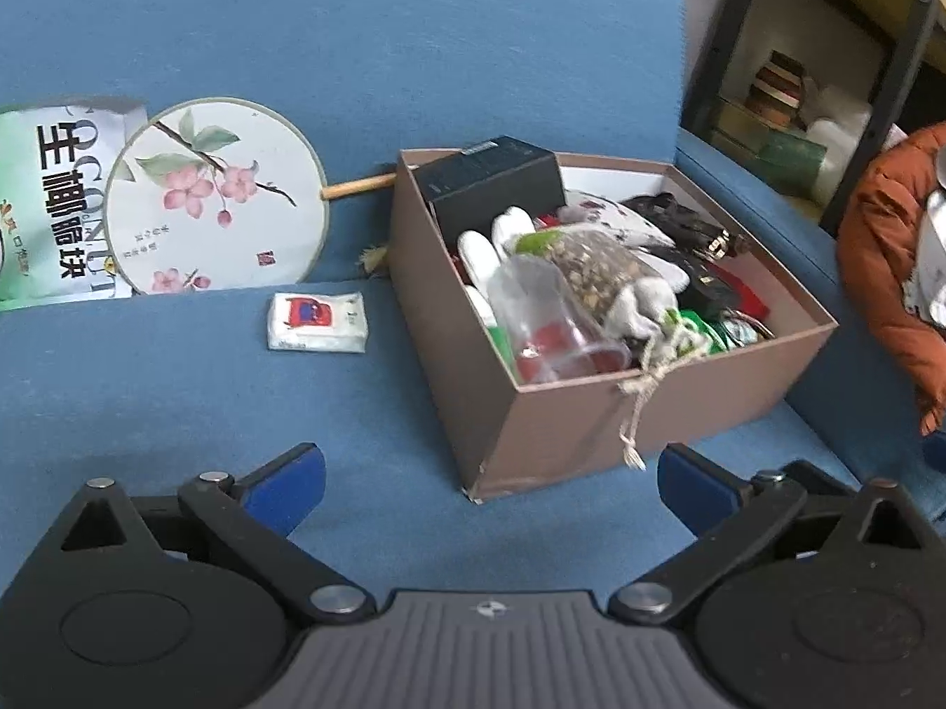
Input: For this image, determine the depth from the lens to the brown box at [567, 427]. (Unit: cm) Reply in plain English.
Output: About 29 centimeters from the camera.
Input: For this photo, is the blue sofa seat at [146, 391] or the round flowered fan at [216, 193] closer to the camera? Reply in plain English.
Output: The blue sofa seat sits closer.
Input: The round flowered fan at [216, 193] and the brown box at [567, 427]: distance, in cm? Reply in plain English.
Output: Straight line: 33 centimeters.
